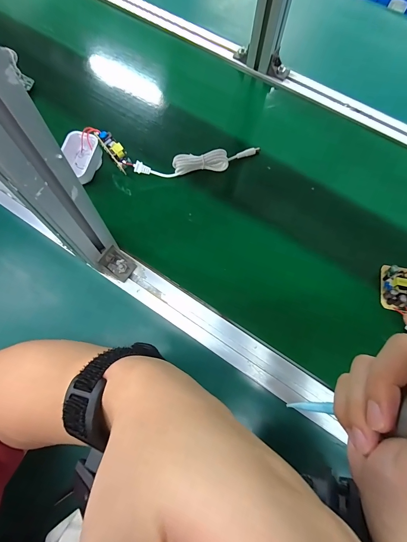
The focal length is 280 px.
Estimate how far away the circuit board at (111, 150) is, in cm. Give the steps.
Endpoints: (96, 135), (126, 174)
Physical span ~ 6.9 cm
Span in pixels = sqrt((126 - 96)**2 + (174 - 135)**2) = 49 px
Distance from the camera = focal length * physical span / span in pixels = 280 * 6.9 / 49 = 39.4 cm
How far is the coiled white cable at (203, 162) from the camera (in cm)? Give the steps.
Endpoints: (133, 167), (258, 152)
Physical span ~ 18.5 cm
Span in pixels = sqrt((258 - 133)**2 + (167 - 152)**2) = 126 px
Distance from the camera = focal length * physical span / span in pixels = 280 * 18.5 / 126 = 41.1 cm
